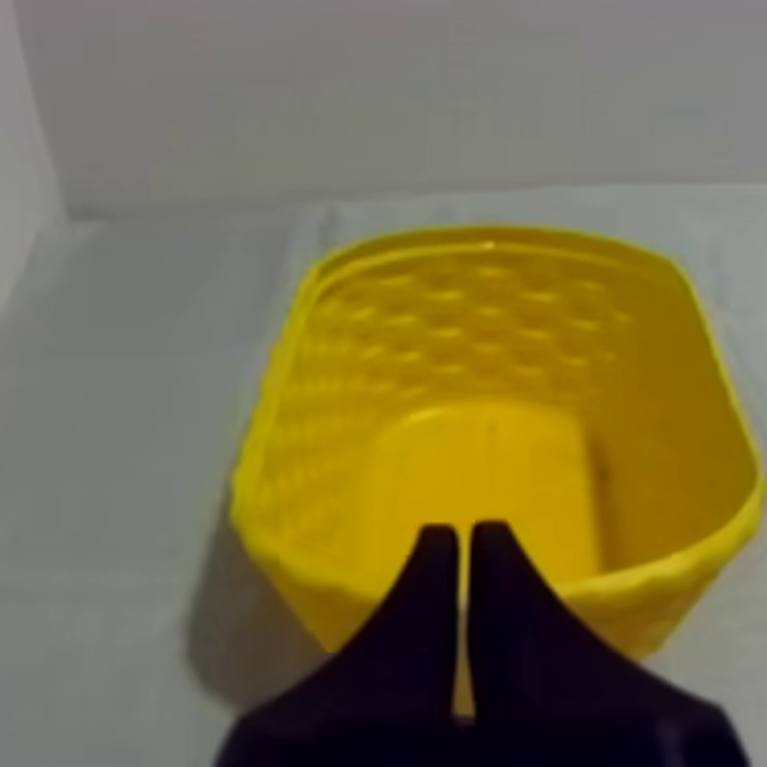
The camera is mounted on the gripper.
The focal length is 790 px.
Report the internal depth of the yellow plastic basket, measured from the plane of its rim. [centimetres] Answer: 11.1
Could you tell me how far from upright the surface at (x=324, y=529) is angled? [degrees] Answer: 15
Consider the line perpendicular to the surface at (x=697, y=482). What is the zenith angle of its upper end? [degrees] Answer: 78
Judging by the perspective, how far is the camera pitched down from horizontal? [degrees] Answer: 40
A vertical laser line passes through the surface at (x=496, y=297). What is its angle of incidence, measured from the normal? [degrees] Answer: 84
